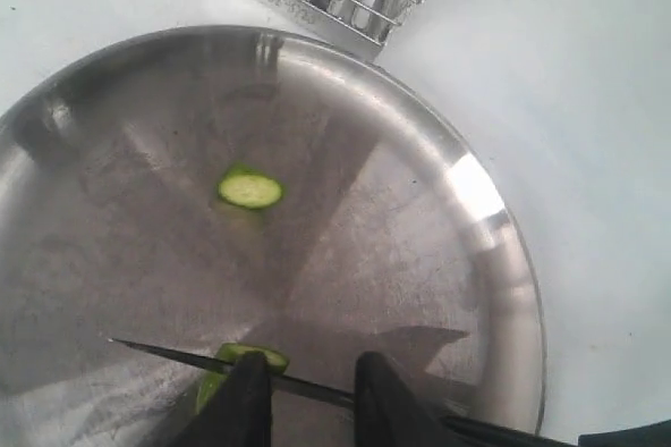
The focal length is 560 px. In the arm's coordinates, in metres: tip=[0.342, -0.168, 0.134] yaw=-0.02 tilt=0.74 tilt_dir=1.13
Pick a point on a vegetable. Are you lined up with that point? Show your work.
Vegetable: at (246, 188)
Where the gripper would land, going straight down: (213, 404)
Error right in the picture: about 0.008 m
Error up in the picture: about 0.088 m
Picture right, in the arm's axes = (cos(yaw), sin(yaw)) = (cos(-0.02), sin(-0.02)) = (1.000, -0.020)
Picture up, in the arm's axes = (-sin(yaw), cos(yaw)) = (0.020, 1.000)
Move = error right * picture right + error up * picture up = 0.008 * (1.000, -0.020) + 0.088 * (0.020, 1.000) = (0.010, 0.088) m
Goal = tip + move = (0.342, -0.168) + (0.010, 0.088) = (0.352, -0.080) m
Length of the move = sqrt(0.010^2 + 0.088^2) = 0.089 m
Lined up (within 0.02 m)? 0.089 >= 0.02, so no
